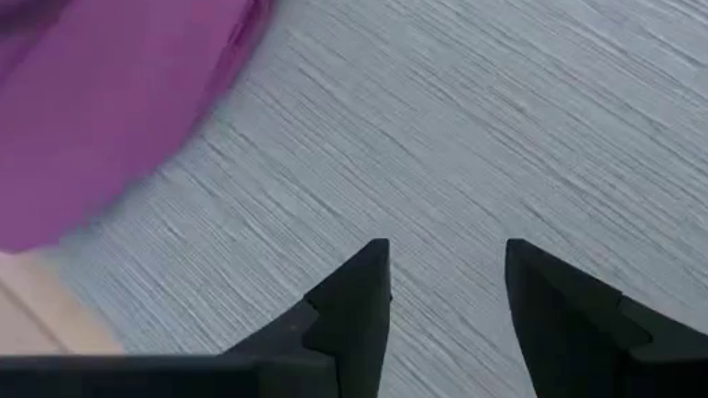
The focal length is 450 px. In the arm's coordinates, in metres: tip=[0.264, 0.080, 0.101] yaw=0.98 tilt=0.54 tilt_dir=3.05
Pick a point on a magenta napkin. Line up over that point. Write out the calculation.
Magenta napkin: at (95, 108)
Where the gripper would land: (492, 248)
Offset right in the picture ≈ -0.240 m
Offset up in the picture ≈ 0.083 m
Picture right, in the arm's axes = (cos(yaw), sin(yaw)) = (cos(0.98), sin(0.98)) = (0.557, 0.830)
Picture up, in the arm's axes = (-sin(yaw), cos(yaw)) = (-0.830, 0.557)
Move = offset right × picture right + offset up × picture up = -0.240 × (0.557, 0.830) + 0.083 × (-0.830, 0.557) = (-0.203, -0.153) m
Target = tip + move = (0.264, 0.080) + (-0.203, -0.153) = (0.061, -0.073) m
Distance to move = √((-0.203)² + (-0.153)²) = 0.254 m
Lined up already (within 0.02 m)? 0.254 ≥ 0.02, so no
